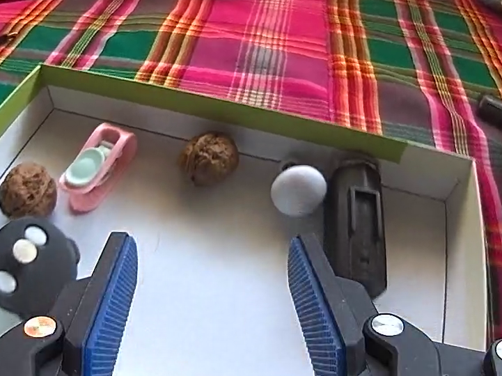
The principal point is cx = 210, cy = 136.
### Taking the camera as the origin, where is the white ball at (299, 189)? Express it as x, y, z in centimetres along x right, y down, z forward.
4.0, 2.4, 18.7

